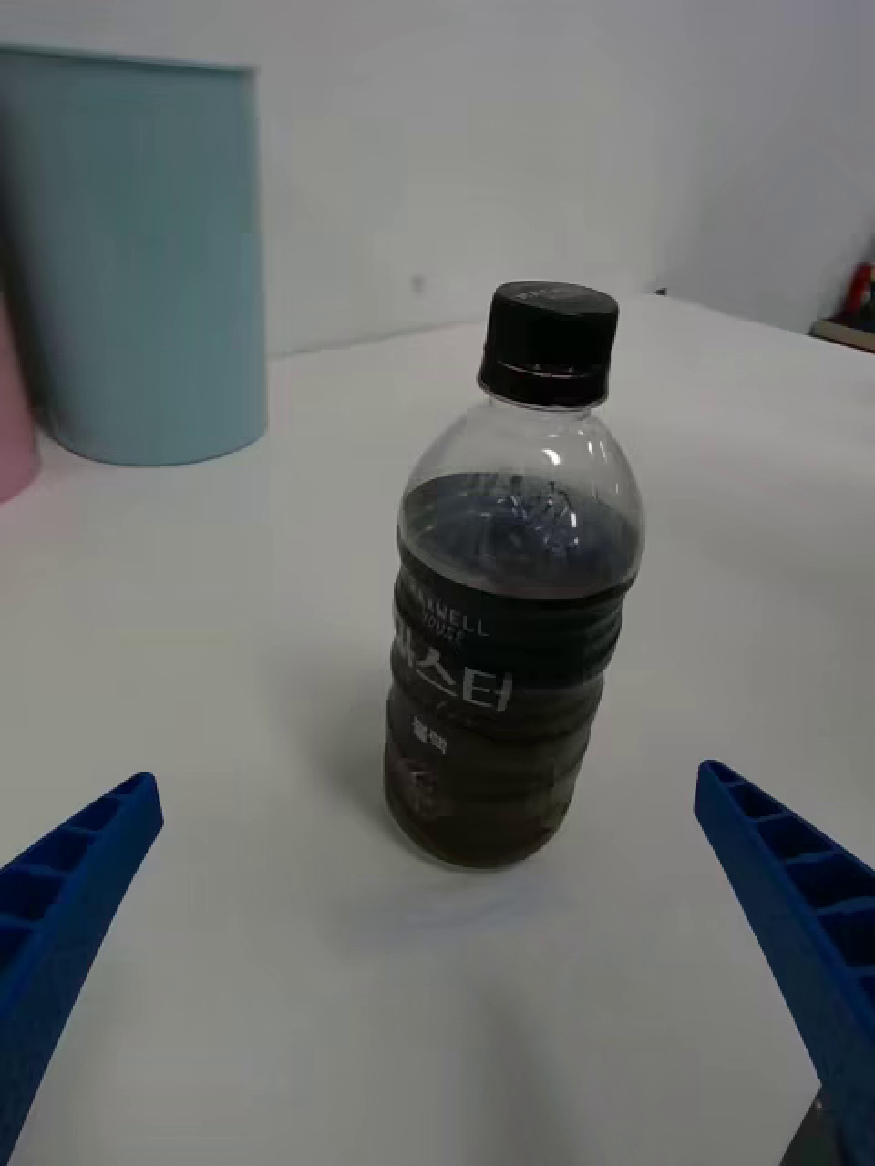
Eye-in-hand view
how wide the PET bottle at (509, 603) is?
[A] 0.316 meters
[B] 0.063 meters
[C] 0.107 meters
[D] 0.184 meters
B
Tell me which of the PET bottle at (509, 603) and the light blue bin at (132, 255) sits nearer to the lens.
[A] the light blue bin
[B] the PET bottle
B
